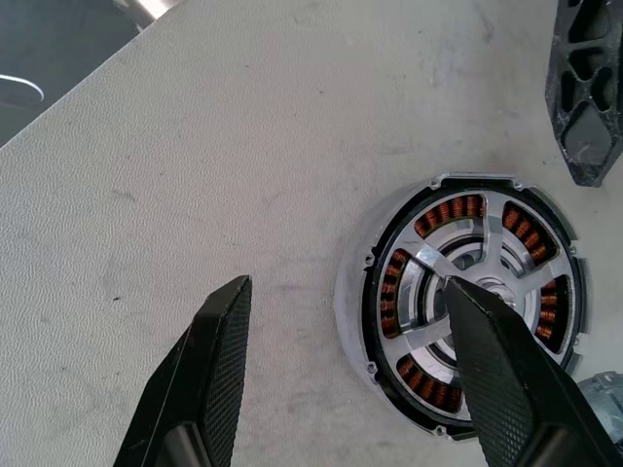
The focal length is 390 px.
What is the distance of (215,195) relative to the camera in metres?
0.141

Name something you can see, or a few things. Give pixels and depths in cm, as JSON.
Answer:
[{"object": "spoked rotor", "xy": [494, 265], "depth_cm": 13.5}]

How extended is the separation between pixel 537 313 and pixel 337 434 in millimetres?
88

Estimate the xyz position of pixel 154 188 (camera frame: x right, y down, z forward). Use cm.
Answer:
(-5.5, -1.5, 13.6)

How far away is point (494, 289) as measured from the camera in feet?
0.456

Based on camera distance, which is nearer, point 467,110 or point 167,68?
point 167,68

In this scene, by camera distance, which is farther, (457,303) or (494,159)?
(494,159)

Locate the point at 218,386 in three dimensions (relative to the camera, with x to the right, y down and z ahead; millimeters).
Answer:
(-17, 29, 72)

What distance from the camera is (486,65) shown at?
0.587 feet

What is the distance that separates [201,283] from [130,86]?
75mm

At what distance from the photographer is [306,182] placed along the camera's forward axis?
0.152 metres

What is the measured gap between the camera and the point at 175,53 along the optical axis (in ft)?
0.466

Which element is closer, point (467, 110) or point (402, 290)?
point (402, 290)

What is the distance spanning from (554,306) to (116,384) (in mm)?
157

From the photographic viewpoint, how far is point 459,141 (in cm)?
17.4

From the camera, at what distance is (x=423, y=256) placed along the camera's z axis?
0.130 meters

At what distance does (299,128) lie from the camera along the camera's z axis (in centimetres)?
15.2

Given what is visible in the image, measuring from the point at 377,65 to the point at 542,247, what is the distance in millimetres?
98
